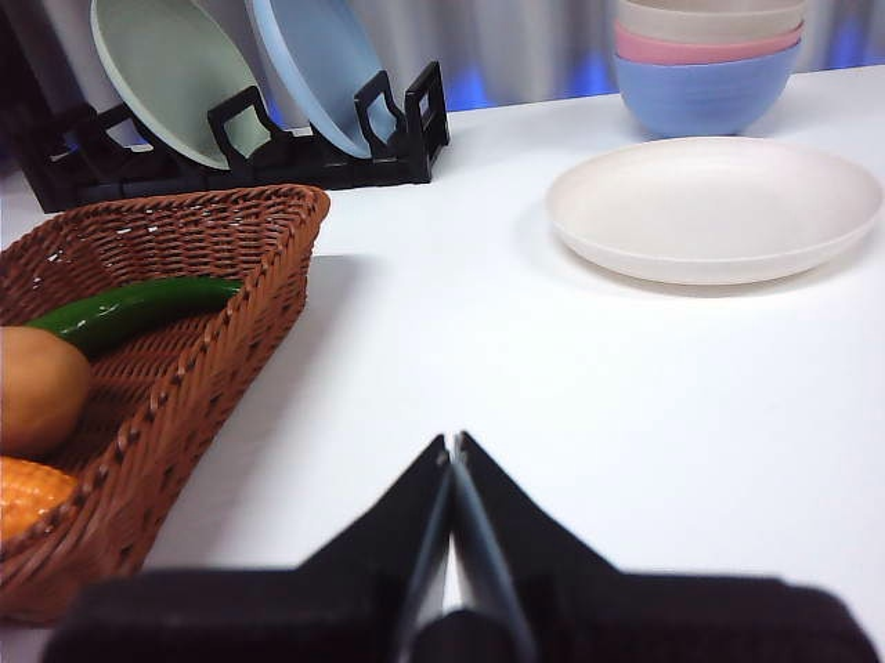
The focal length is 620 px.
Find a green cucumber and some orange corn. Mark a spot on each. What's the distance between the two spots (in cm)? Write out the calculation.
Green cucumber: at (132, 308), depth ≈ 36.5 cm
Orange corn: at (25, 499), depth ≈ 23.3 cm
Difference in the image plane ≈ 8.1 cm
Depth difference = 36.5 - 23.3 = 13.2 cm
Distance = sqrt(difference in the image plane^2 + depth difference^2) = sqrt(8.1^2 + 13.2^2) = 15.5 cm
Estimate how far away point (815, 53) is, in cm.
69.1
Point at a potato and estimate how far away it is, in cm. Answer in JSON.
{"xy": [35, 388], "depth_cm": 26.6}
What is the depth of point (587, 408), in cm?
29.4
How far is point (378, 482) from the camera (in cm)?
27.4
